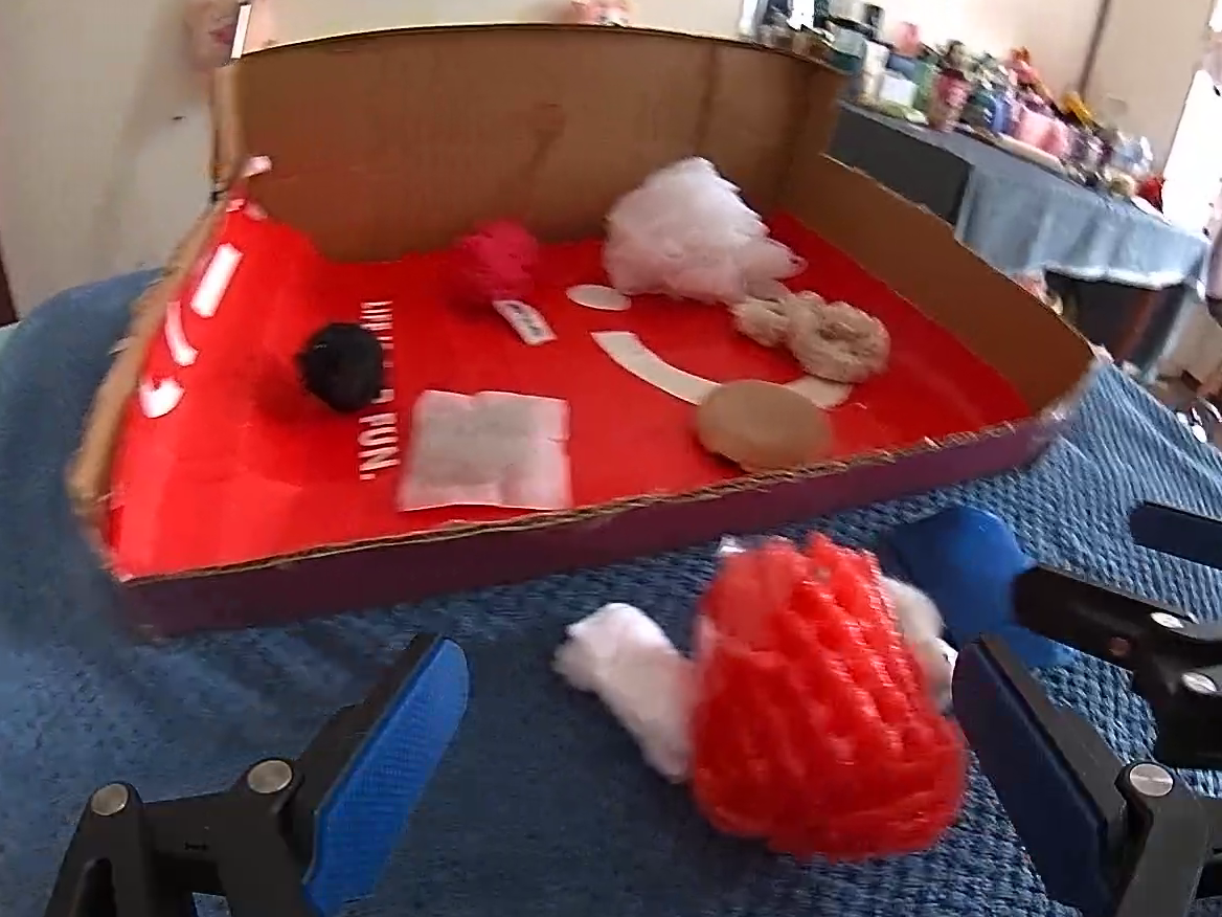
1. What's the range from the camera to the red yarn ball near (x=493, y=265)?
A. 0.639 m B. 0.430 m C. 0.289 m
C
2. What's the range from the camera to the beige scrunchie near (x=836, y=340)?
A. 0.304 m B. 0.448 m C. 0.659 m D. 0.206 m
A
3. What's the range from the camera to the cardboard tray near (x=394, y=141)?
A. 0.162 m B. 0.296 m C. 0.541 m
B
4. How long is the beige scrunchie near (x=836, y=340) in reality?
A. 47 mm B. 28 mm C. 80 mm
C
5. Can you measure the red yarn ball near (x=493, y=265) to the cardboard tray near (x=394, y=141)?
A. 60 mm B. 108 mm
B
